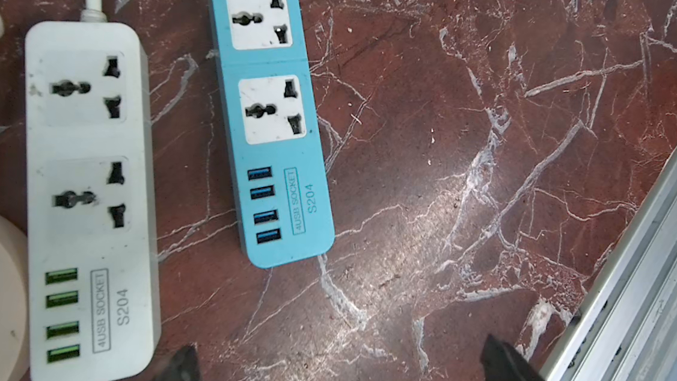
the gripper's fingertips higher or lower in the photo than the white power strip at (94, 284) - lower
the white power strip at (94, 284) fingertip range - 14.7 centimetres
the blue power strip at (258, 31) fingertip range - 17.6 centimetres
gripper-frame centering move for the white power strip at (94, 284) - 11.5 centimetres left, then 5.5 centimetres down
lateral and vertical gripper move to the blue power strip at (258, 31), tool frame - 4.8 centimetres left, then 3.2 centimetres up
